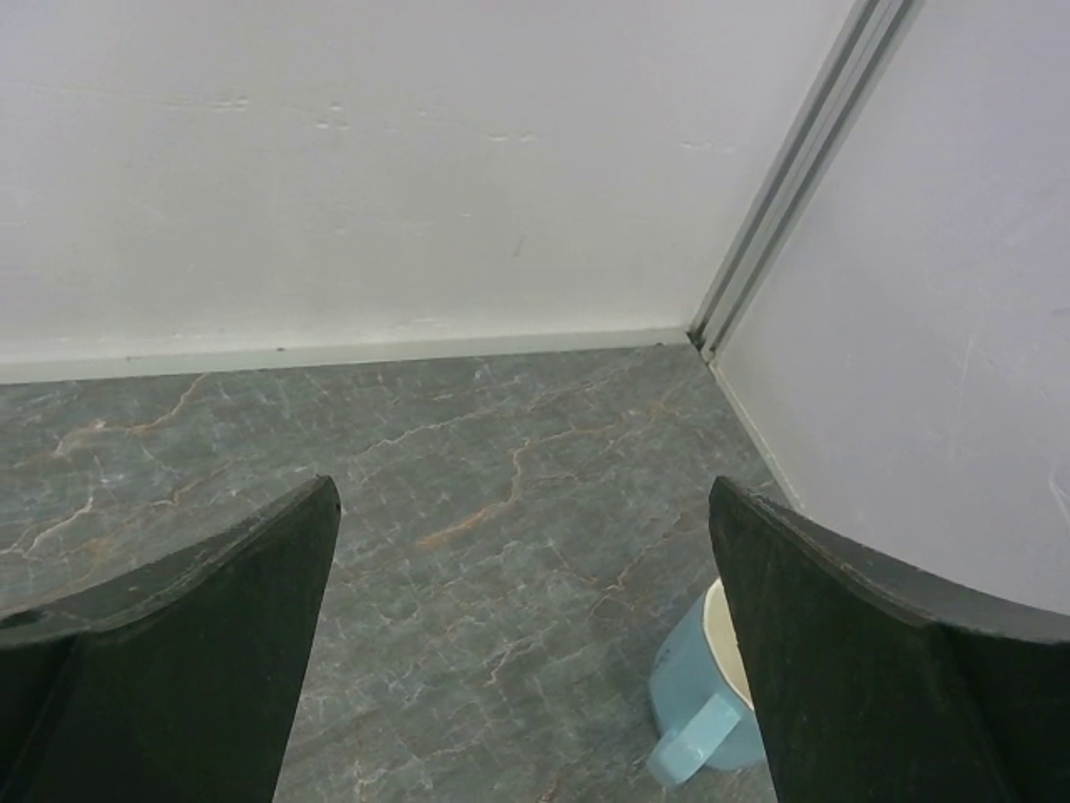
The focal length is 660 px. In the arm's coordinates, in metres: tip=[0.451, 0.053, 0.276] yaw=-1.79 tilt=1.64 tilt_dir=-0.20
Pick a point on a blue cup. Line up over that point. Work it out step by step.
Blue cup: pixel (699, 693)
Where the gripper would land: (431, 796)
Error right in the image ≈ 0.116 m
Error up in the image ≈ 0.027 m
Image right, in the arm's axes = (cos(yaw), sin(yaw)) = (cos(-1.79), sin(-1.79)) = (-0.217, -0.976)
Image up, in the arm's axes = (-sin(yaw), cos(yaw)) = (0.976, -0.217)
Move = error right * image right + error up * image up = 0.116 * (-0.217, -0.976) + 0.027 * (0.976, -0.217) = (0.001, -0.119) m
New position = tip + move = (0.451, 0.053) + (0.001, -0.119) = (0.452, -0.066) m
Distance to move = sqrt(0.001^2 + (-0.119)^2) = 0.119 m
Lined up already (within 0.02 m)? 0.119 >= 0.02, so no
